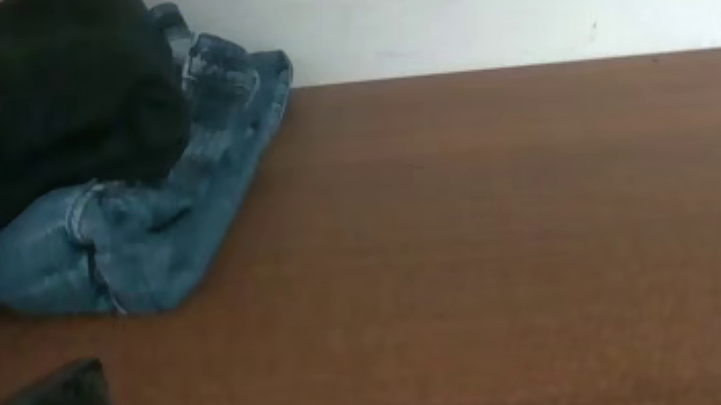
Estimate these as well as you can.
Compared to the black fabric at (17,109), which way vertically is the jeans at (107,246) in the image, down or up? down
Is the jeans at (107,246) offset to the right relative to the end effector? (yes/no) no
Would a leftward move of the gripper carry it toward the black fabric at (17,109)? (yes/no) yes
